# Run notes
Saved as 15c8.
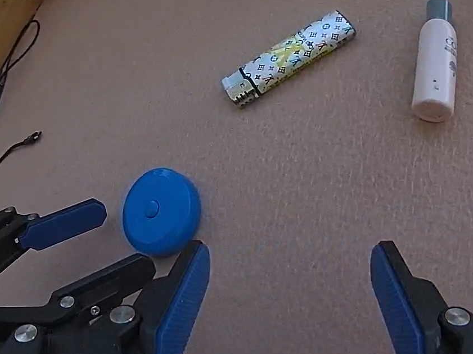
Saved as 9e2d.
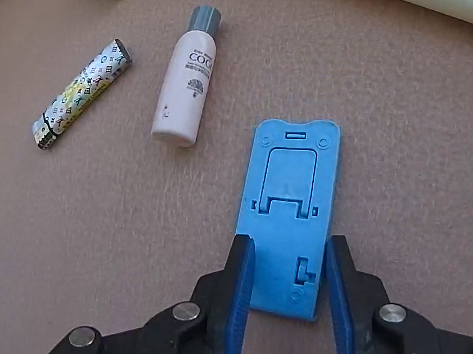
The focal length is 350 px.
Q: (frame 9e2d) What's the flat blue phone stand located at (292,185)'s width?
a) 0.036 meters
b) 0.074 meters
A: a
